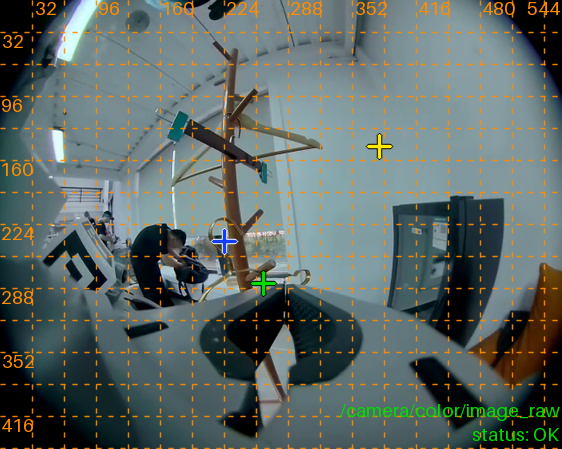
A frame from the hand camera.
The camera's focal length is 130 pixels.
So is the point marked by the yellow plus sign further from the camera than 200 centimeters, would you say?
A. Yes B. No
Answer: B.
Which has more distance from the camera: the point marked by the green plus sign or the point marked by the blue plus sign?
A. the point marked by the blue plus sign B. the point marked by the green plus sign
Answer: A.
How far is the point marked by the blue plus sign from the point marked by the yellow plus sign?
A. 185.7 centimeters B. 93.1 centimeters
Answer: A.
